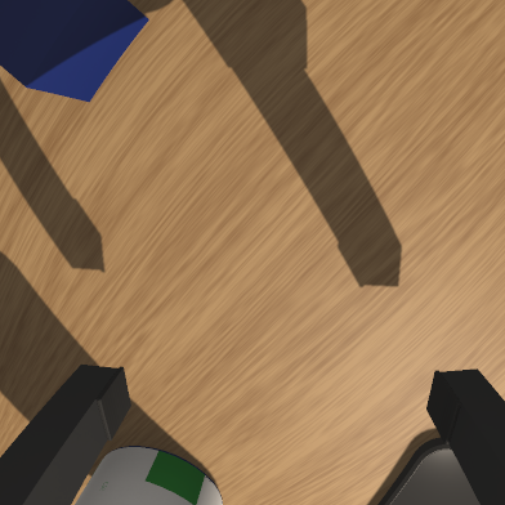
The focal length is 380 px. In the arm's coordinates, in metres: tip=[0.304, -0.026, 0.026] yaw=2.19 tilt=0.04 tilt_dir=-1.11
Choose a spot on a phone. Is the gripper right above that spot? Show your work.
Phone: pixel (450, 503)
Spot straight below the gripper: (283, 338)
Error right in the picture ~ 0.086 m
Error up in the picture ~ -0.092 m
Picture right, in the arm's axes = (cos(yaw), sin(yaw)) = (cos(2.19), sin(2.19)) = (-0.580, 0.814)
Picture up, in the arm's axes = (-sin(yaw), cos(yaw)) = (-0.814, -0.580)
Move = error right * picture right + error up * picture up = 0.086 * (-0.580, 0.814) + (-0.092) * (-0.814, -0.580) = (0.025, 0.123) m
New position = tip + move = (0.304, -0.026) + (0.025, 0.123) = (0.329, 0.097) m
Length of the move = sqrt(0.025**2 + 0.123**2) = 0.126 m
Lined up (within 0.02 m)? 0.126 >= 0.02, so no
